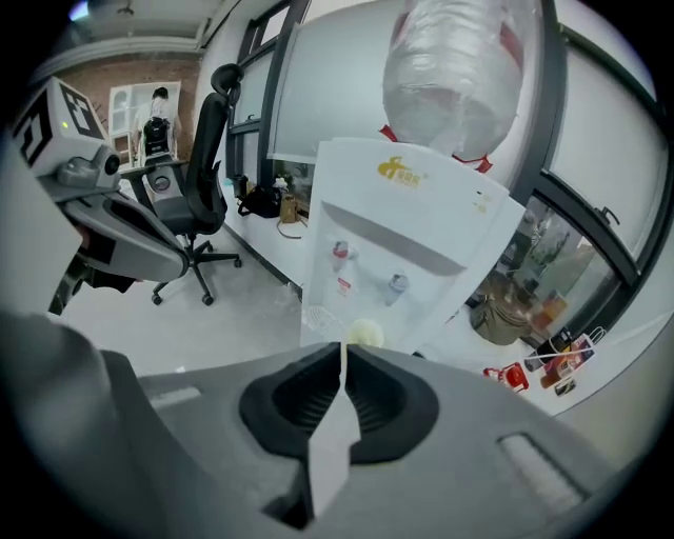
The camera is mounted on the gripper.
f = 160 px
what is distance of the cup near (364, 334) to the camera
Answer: It's 32.8 centimeters away.
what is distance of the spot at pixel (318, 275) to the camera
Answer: It's 37.7 centimeters away.
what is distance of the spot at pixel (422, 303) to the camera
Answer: It's 24.2 centimeters away.
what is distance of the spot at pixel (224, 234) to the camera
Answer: It's 143.8 centimeters away.
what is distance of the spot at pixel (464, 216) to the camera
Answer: It's 14.9 centimeters away.
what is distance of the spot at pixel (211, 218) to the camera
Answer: It's 69.8 centimeters away.
